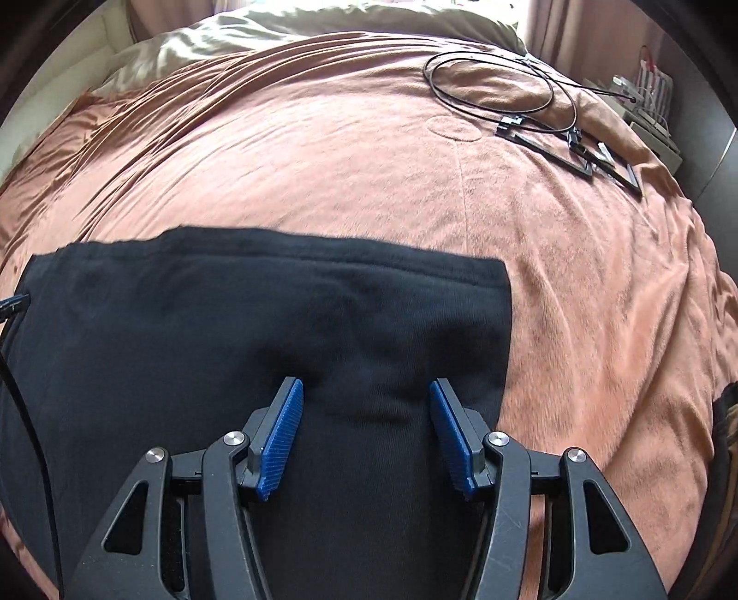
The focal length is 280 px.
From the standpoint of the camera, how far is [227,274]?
0.501 ft

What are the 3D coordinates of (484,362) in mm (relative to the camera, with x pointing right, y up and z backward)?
(55, -25, -126)

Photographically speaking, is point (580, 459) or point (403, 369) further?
point (403, 369)

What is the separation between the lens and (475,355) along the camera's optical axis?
127 mm

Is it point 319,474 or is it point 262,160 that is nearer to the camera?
point 319,474

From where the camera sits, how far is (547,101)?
0.231 m

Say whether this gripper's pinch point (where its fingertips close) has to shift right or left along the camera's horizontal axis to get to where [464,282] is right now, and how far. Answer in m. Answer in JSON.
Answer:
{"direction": "right", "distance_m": 0.050}

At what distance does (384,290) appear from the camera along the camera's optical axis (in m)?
0.141

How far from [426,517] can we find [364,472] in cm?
3.4

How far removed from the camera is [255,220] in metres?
0.174

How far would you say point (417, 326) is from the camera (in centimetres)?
13.2

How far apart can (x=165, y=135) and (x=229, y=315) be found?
326 millimetres

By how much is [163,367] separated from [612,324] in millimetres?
266

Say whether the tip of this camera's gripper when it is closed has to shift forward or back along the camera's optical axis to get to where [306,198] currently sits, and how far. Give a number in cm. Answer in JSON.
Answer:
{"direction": "forward", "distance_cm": 5.4}

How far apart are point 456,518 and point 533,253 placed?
152 millimetres

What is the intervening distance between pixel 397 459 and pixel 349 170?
18.9 cm

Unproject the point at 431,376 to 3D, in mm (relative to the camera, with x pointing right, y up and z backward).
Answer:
(29, -30, -125)

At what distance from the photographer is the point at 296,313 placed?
137 mm

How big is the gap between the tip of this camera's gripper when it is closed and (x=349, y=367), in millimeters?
14

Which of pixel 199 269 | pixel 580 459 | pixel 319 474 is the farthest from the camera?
pixel 199 269

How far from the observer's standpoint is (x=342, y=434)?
0.377ft

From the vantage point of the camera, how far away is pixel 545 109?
23.1 centimetres

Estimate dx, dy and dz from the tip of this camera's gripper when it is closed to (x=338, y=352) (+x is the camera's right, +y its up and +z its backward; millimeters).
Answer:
(-14, 16, -1)

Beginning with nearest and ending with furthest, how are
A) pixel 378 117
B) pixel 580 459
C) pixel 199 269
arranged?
1. pixel 580 459
2. pixel 199 269
3. pixel 378 117

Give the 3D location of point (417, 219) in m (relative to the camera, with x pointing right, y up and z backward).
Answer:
(0.031, 0.055, -0.171)

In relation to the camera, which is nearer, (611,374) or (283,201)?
(611,374)

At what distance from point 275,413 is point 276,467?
0.020 meters
